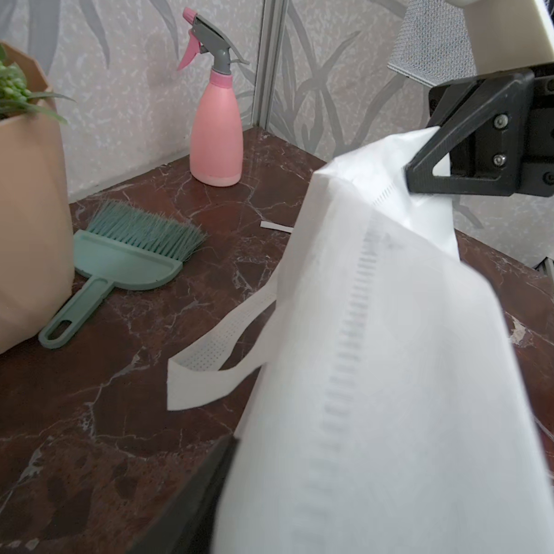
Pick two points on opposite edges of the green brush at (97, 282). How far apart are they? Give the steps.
Actual size ≈ 18.6 cm
Endpoints: (40, 341), (162, 217)
Size in pixels = √((162 - 40)² + (341 - 217)²) = 174 px
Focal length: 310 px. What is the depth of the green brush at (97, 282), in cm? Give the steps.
Depth = focal length · actual size / size in pixels = 310 · 18.6 / 174 = 33.1 cm
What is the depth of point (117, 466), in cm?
23.5
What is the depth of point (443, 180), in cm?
18.6
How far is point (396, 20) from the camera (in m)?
0.578
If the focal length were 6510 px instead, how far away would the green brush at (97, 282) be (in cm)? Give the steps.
Depth = focal length · actual size / size in pixels = 6510 · 18.6 / 174 = 695.9 cm
